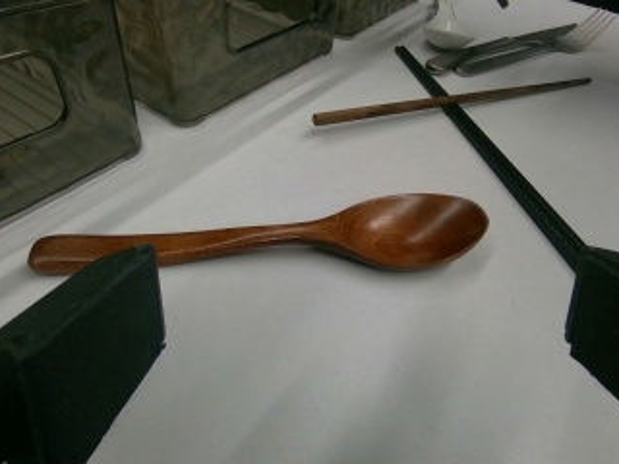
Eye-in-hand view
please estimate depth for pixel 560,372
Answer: 0.155 m.
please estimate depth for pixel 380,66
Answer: 0.308 m.
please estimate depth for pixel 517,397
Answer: 0.147 m.
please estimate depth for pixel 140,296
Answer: 0.078 m.
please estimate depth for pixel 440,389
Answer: 0.147 m.
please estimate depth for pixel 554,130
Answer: 0.273 m.
